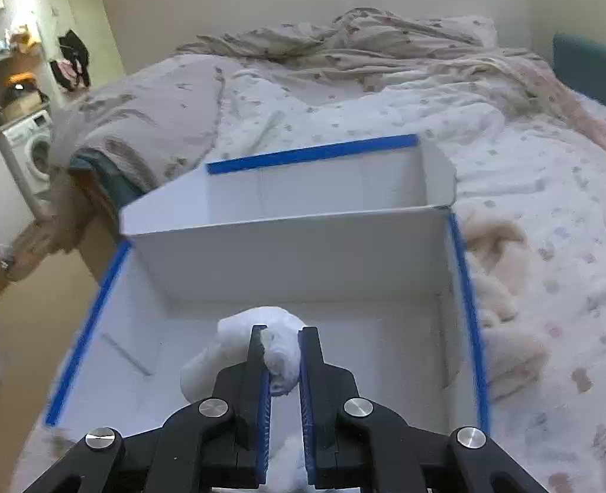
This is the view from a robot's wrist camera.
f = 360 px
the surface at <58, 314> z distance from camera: 134.9 centimetres
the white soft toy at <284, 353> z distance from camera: 10.3 centimetres
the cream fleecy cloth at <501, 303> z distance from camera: 33.2 centimetres
